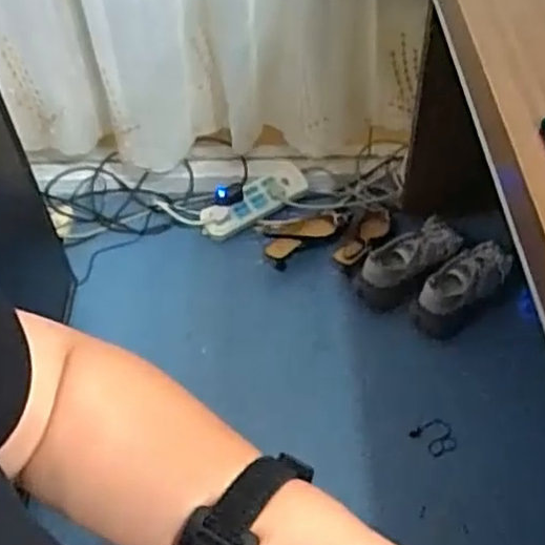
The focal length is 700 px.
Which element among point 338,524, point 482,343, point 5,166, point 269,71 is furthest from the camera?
point 269,71

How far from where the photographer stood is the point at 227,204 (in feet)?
4.865

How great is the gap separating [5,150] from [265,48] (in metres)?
0.529

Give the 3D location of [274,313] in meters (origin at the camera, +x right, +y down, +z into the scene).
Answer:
(0.007, 0.085, 1.427)

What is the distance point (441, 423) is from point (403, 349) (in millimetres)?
180

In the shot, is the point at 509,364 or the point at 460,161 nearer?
the point at 509,364

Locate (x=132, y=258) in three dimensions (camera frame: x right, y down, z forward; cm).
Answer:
(-28.0, -2.6, 146.6)

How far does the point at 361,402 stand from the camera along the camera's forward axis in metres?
1.314

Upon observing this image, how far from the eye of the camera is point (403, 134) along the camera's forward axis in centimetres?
152.2

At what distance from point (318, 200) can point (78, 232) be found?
0.496 meters

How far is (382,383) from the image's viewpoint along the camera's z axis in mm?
1311

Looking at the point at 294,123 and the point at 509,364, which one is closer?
the point at 509,364

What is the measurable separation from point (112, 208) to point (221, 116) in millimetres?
302

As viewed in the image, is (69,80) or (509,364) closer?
(509,364)

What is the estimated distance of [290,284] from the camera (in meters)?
1.432

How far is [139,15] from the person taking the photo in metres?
1.326

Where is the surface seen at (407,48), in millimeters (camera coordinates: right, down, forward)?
(269, -440, 1372)

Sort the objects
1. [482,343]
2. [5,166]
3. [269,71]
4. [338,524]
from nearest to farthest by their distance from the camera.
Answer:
[338,524] → [5,166] → [482,343] → [269,71]

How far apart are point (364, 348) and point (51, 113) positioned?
2.451ft

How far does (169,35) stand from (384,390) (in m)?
0.776

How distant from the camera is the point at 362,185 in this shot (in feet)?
5.049

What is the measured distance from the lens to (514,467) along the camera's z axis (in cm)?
107.8

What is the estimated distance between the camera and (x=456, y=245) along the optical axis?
136.7 cm
